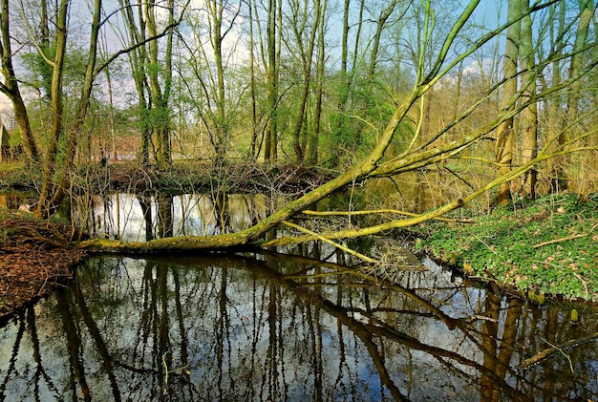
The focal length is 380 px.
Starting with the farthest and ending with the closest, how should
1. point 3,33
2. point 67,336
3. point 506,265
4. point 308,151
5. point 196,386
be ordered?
point 308,151, point 3,33, point 506,265, point 67,336, point 196,386

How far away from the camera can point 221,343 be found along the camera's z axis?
5078 mm

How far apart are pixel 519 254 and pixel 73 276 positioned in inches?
333

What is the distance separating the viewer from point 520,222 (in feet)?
27.6

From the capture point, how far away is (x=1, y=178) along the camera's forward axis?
1627cm

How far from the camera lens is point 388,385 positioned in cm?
422

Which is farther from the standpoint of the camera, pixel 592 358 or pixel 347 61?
pixel 347 61

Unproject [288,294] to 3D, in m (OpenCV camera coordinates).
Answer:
(-0.18, 1.65, 6.72)

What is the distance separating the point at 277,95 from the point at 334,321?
1590 cm

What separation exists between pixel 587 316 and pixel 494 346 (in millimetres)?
2014

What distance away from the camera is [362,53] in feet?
73.7

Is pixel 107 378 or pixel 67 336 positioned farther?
pixel 67 336

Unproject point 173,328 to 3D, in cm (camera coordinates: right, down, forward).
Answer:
(-179, 182, 544)

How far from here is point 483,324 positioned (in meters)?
5.67

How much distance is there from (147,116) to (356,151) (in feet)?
34.1

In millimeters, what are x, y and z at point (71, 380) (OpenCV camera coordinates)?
(-2489, 1962, 4176)

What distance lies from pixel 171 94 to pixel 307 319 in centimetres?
1620

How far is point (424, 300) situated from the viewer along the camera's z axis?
6629 millimetres

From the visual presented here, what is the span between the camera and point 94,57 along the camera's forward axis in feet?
29.7

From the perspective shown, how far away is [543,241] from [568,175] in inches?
102

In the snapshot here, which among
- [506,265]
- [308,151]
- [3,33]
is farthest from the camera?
[308,151]

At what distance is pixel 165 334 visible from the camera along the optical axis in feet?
17.3

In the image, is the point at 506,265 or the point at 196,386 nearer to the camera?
the point at 196,386
